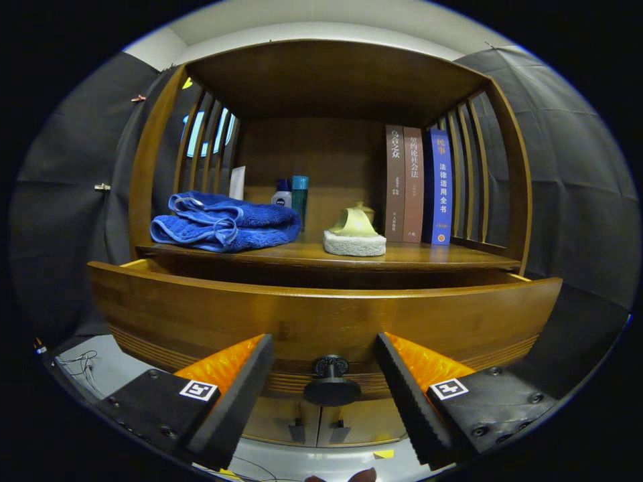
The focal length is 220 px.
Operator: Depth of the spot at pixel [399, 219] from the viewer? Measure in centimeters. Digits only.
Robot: 38.0
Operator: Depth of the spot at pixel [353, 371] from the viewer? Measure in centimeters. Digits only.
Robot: 13.4
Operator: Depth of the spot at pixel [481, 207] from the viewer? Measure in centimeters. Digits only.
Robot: 29.6
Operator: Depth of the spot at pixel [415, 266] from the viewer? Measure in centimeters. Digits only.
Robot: 20.5
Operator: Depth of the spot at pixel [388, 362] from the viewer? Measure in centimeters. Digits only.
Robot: 10.4
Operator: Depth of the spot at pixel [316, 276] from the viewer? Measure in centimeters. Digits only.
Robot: 21.6
